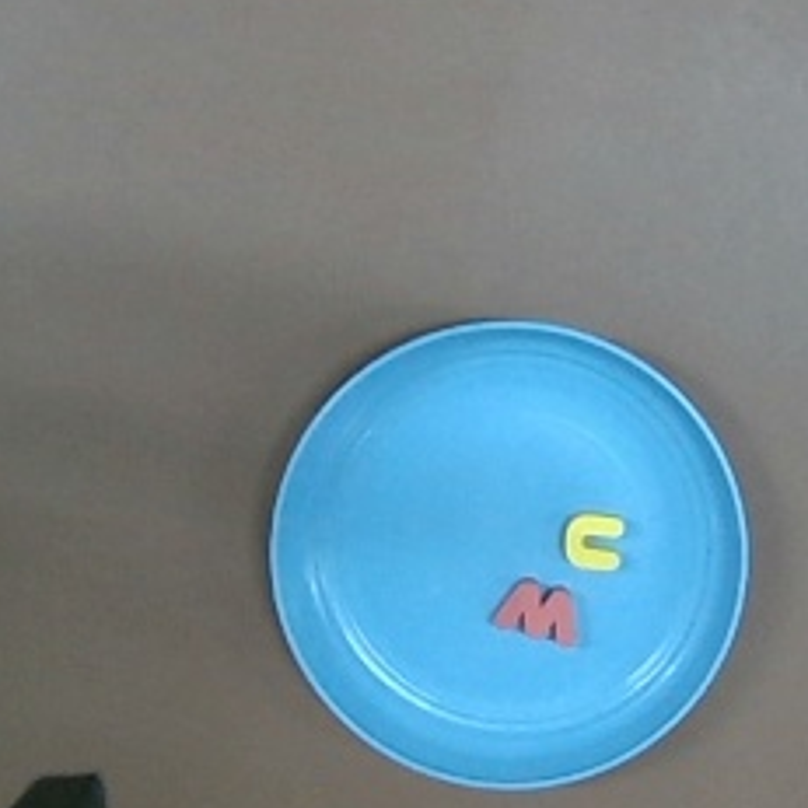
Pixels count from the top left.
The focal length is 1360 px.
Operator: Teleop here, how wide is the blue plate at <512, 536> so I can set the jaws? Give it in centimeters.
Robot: 19.7 cm
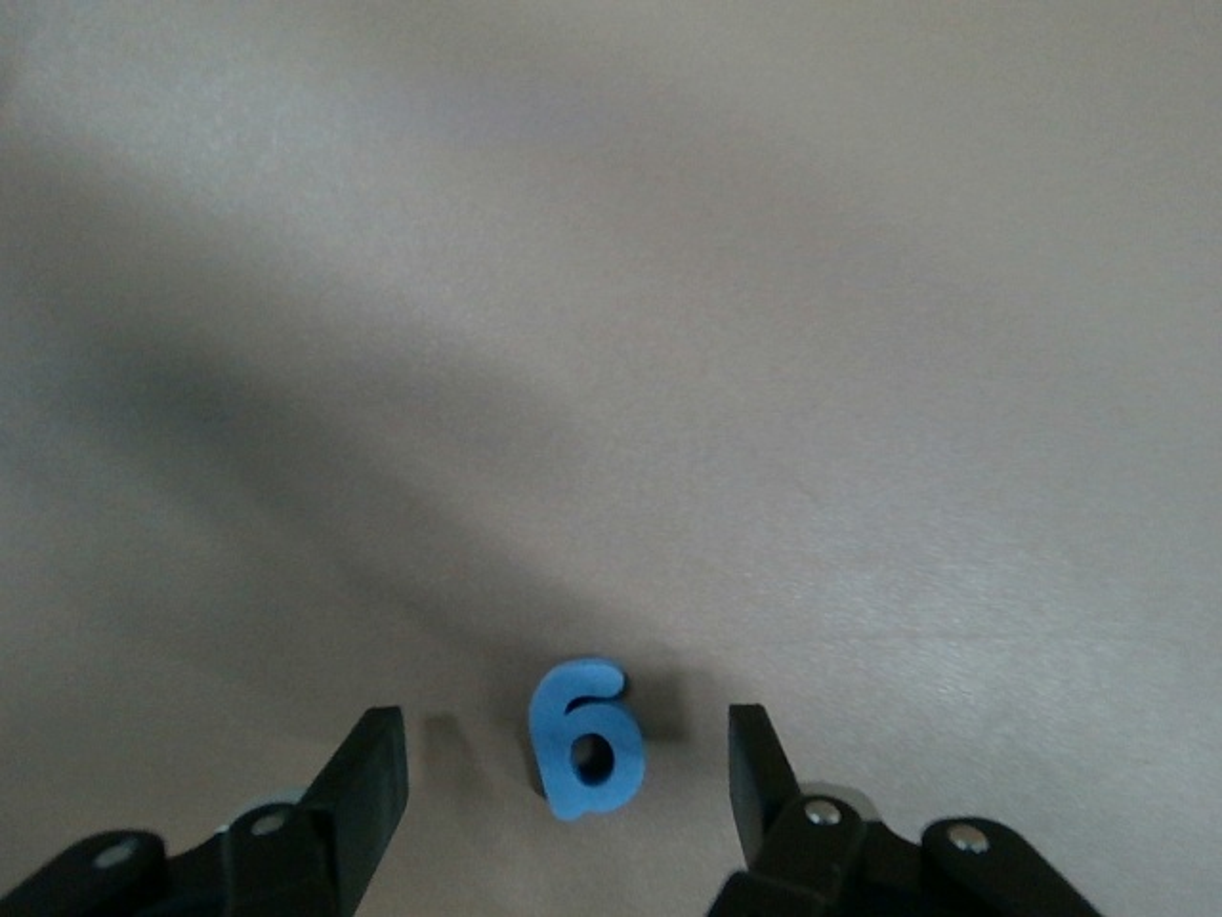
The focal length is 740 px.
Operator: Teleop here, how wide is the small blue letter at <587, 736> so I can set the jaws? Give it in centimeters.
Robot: 2.3 cm
